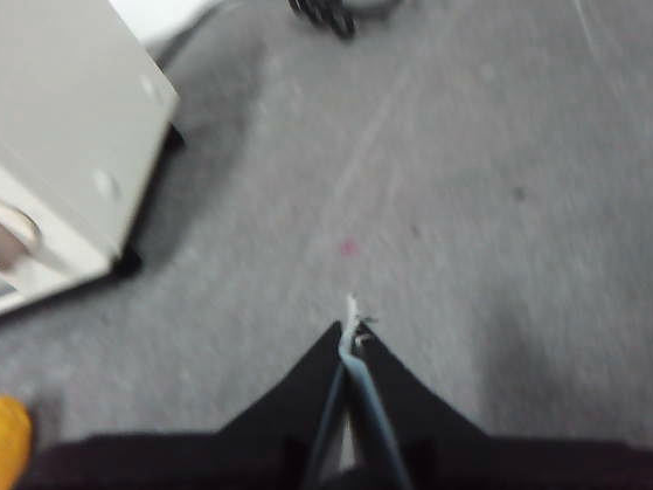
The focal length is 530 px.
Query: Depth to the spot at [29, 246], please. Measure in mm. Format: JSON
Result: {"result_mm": 287}
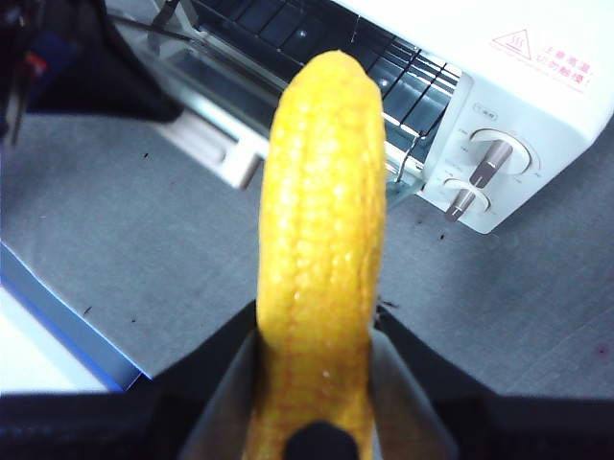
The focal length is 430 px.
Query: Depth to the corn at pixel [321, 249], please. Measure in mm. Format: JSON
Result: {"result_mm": 100}
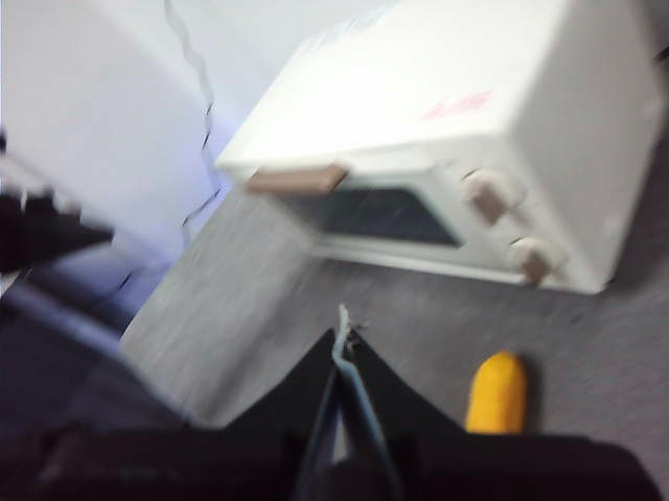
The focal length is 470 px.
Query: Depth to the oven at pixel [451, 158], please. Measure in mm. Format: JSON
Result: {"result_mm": 290}
